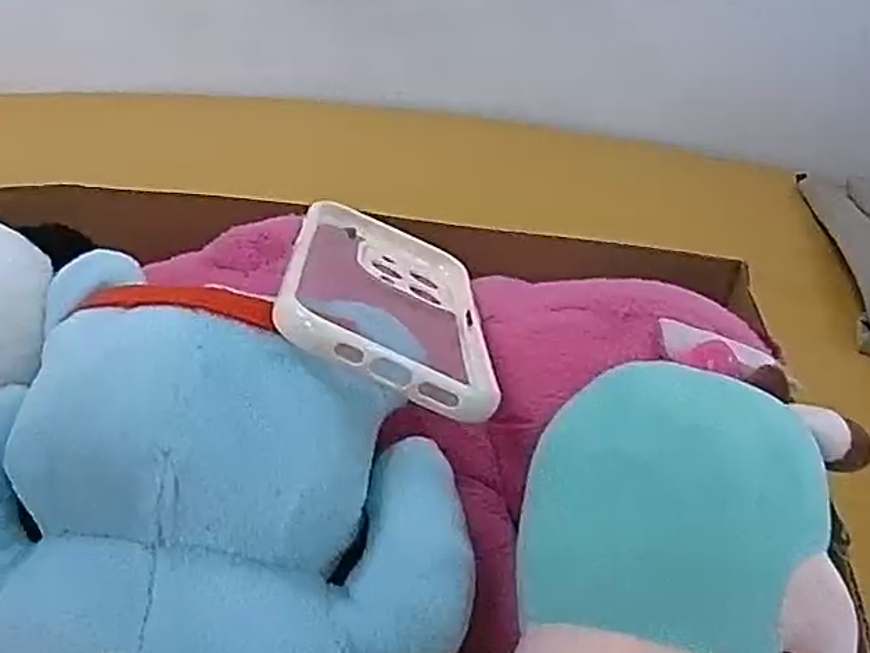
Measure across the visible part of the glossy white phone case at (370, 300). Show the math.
Actual size ≈ 7.7 cm
Edges: (287, 260), (489, 358)
Size in pixels = sqrt((489 - 287)^2 + (358 - 260)^2) = 225 px
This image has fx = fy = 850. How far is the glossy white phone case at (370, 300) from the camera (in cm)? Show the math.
Distance from the camera = focal length * actual size / size in pixels = 850 * 7.7 / 225 = 29.1 cm
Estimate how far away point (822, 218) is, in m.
0.725
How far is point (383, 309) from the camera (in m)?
0.287
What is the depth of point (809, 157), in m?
0.868
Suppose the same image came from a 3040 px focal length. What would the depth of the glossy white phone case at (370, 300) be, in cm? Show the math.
Distance from the camera = focal length * actual size / size in pixels = 3040 * 7.7 / 225 = 104.0 cm
